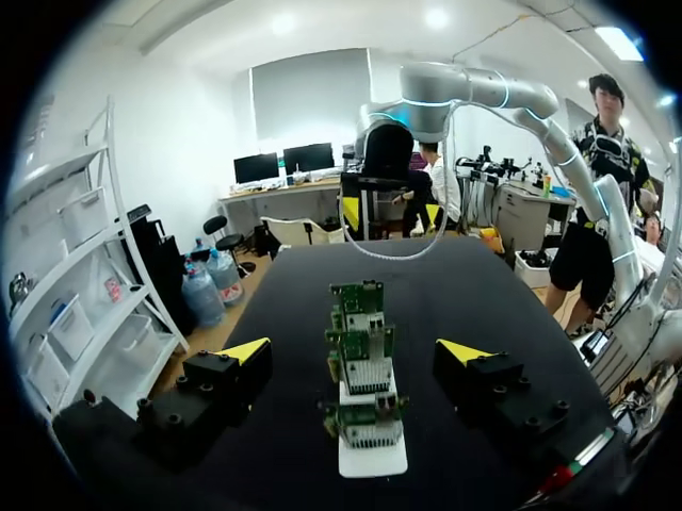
Verify: pixel x=371, y=96 has smaller depth from the camera than pixel x=510, y=273.
no
Can you estimate how far pixel x=475, y=93 is from pixel x=290, y=437?
Just about 0.66 m.
Please tell me the depth of pixel x=233, y=200 as seen from the camera.
Estimated at 2.31 m.
